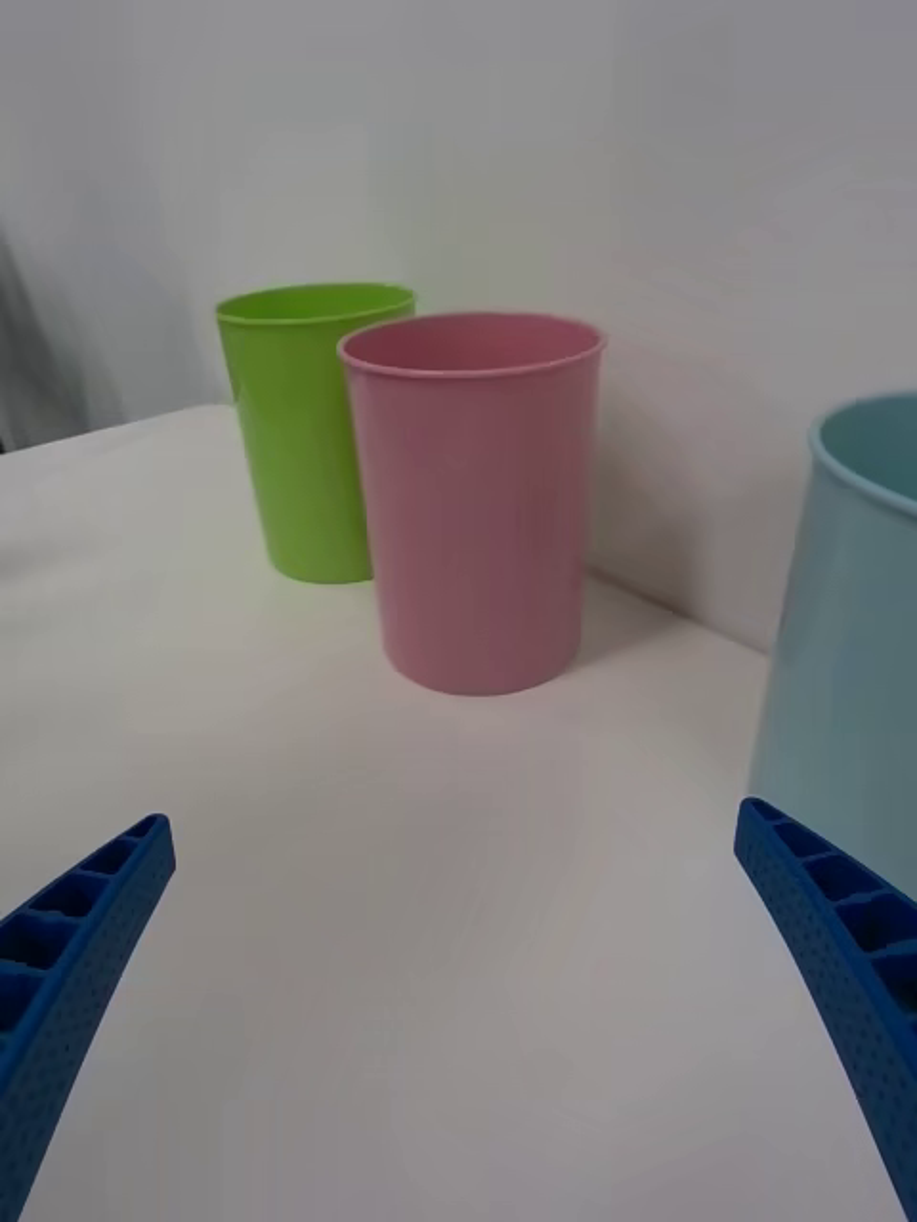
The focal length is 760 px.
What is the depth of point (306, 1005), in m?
0.337
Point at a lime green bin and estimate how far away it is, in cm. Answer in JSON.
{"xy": [308, 430], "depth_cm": 58.3}
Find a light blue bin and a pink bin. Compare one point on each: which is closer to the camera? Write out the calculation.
Light blue bin: at (851, 631), depth ~ 28.5 cm
Pink bin: at (478, 506), depth ~ 44.0 cm
Compare the depths: 28.5 < 44.0
Closer: light blue bin
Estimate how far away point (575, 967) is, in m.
0.348
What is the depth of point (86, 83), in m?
1.039
